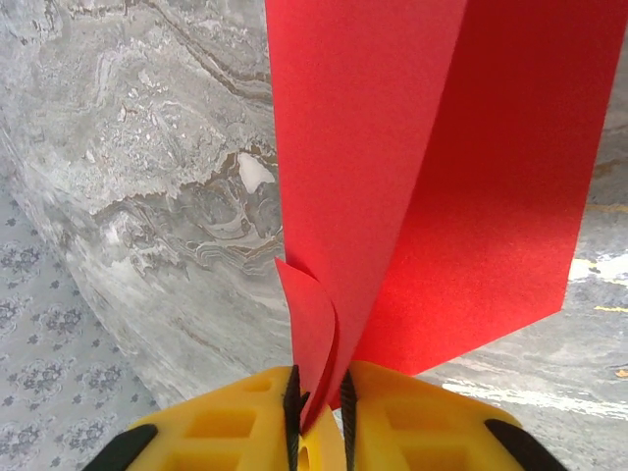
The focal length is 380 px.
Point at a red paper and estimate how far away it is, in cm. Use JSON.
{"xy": [500, 115], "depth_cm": 9.1}
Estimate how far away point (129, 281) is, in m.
0.370
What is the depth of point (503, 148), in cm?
9.4
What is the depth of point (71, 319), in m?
0.596
